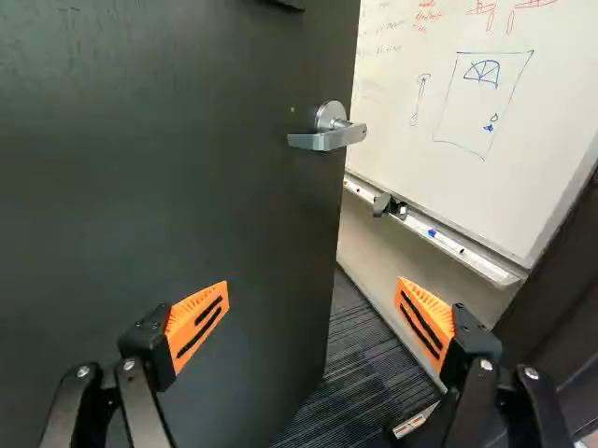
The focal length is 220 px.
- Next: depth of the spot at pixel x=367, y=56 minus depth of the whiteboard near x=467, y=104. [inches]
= 11.5
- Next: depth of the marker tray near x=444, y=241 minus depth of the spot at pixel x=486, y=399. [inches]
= 23.6
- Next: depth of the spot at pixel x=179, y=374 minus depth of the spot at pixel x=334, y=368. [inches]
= -26.6
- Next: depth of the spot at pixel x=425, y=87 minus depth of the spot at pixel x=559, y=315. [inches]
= 17.1
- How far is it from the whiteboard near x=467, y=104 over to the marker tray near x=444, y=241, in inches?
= 15.1
